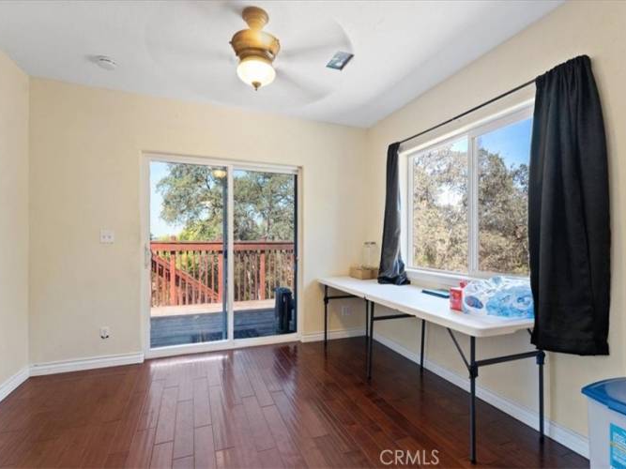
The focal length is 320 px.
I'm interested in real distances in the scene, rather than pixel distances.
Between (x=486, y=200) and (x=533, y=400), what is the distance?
1382 millimetres

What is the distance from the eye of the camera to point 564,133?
1738 mm

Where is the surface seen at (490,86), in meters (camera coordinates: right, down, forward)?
(1.28, -1.07, 2.32)

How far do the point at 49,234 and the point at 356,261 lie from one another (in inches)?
122

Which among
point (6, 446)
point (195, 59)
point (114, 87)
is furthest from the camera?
point (114, 87)

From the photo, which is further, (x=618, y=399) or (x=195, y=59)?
(x=195, y=59)

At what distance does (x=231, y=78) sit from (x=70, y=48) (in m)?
1.13

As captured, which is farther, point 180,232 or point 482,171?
point 180,232

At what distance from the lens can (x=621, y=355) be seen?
1586mm

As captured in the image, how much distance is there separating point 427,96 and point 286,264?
2.29 meters

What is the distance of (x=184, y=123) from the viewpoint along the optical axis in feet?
10.7

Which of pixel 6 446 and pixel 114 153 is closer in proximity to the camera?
pixel 6 446

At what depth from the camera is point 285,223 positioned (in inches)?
150

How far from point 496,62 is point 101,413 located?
367cm

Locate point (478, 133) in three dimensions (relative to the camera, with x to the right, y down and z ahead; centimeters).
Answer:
(130, -79, 253)

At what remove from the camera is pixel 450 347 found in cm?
268

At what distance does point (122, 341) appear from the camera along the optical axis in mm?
3086

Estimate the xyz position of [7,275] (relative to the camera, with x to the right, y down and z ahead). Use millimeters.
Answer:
(-2345, 313, 2517)

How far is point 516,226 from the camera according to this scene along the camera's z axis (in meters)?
2.23

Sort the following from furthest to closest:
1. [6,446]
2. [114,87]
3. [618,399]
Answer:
[114,87] → [6,446] → [618,399]

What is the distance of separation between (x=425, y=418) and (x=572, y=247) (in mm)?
1388

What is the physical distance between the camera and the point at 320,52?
2370 mm

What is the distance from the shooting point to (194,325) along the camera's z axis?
3.51m
